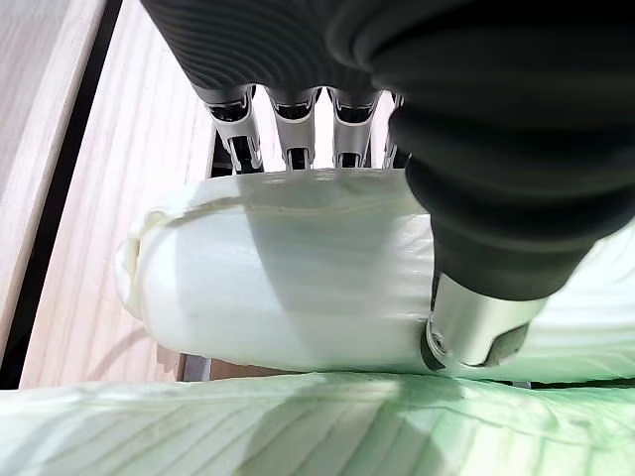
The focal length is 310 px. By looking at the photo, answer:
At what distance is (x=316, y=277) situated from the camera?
109 mm

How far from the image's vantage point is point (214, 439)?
102mm

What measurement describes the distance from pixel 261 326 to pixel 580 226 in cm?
9.1

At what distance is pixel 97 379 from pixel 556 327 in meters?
0.174

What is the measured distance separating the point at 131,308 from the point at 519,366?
14.9 cm

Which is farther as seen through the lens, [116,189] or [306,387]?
[116,189]

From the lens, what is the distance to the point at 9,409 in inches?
4.19

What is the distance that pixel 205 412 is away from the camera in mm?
107

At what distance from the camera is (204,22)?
63 mm

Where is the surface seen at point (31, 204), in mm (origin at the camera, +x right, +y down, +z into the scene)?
(-135, -24, 144)

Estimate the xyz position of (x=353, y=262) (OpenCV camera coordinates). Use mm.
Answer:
(10, 2, 110)

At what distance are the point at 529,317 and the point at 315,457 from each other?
0.077 m

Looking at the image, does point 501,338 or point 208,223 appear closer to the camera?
point 501,338

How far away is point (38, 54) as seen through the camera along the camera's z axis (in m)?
0.166

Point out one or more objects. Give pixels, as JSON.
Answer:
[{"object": "cabbage", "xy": [289, 269]}]

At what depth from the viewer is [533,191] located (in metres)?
0.052

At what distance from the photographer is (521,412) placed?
0.366ft
